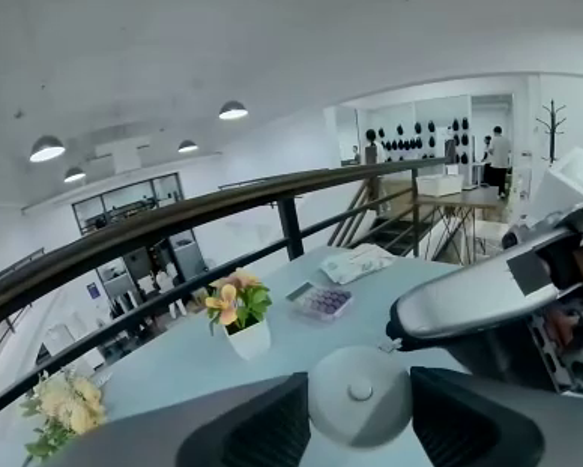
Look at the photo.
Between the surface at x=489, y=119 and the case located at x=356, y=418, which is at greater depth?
The surface at x=489, y=119.
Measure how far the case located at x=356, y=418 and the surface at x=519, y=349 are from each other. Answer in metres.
0.12 metres.
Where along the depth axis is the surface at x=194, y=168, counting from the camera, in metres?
6.58 metres.
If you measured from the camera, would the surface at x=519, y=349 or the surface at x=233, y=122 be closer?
The surface at x=519, y=349.
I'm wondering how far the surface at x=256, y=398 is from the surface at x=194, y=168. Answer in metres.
7.34 metres.
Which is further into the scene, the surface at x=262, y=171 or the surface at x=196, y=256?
The surface at x=196, y=256.
